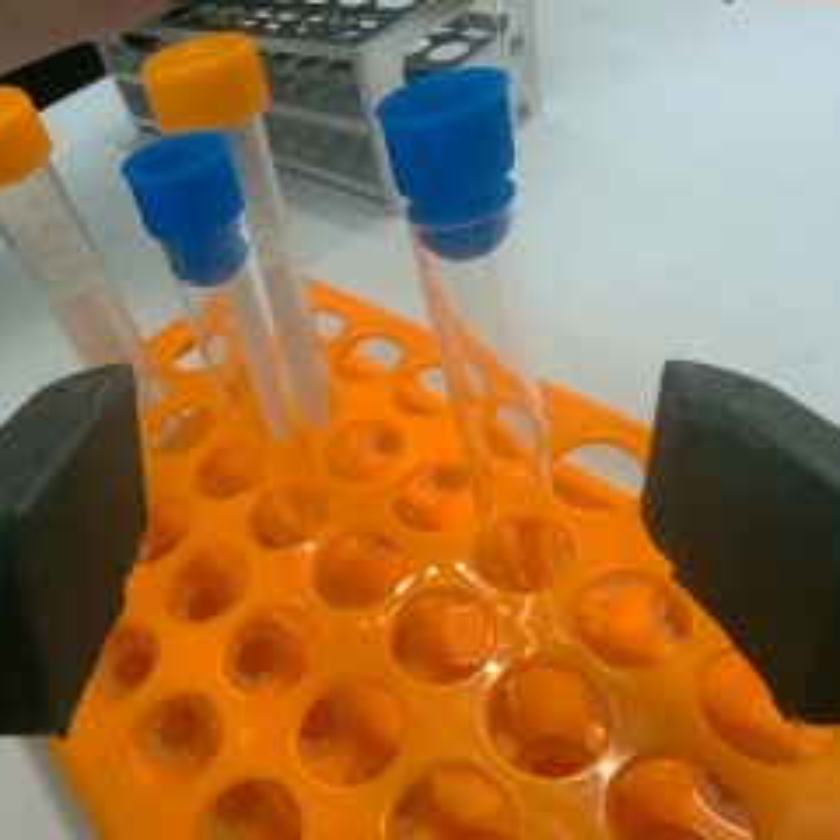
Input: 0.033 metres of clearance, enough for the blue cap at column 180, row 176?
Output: Yes.
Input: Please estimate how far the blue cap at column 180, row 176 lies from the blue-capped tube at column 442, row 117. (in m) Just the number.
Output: 0.039
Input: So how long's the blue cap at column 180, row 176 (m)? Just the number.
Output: 0.023
